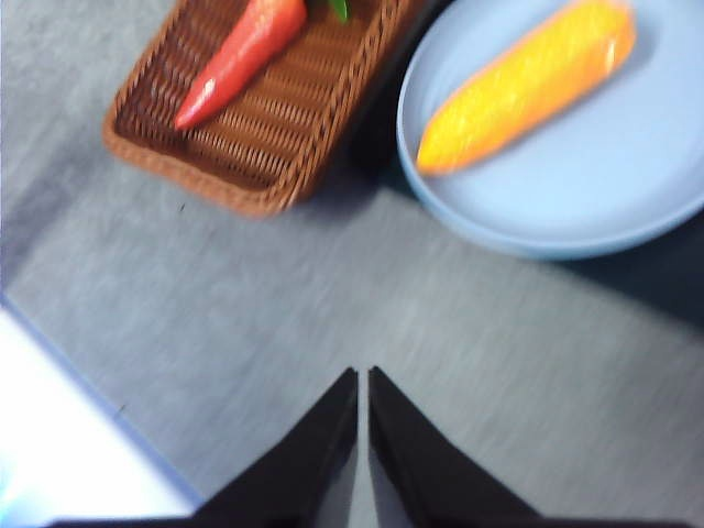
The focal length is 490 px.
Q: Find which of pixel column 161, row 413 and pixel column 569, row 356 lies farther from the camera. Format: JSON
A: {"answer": "pixel column 161, row 413"}
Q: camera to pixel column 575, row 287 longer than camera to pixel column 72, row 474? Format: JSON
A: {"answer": false}
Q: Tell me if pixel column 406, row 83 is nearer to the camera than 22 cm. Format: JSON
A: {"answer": false}
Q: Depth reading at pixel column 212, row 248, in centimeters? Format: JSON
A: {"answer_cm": 38.0}
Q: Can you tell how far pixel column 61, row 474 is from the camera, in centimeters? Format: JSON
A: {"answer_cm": 35.9}
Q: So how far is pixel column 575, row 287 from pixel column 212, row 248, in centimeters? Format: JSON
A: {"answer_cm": 25.6}
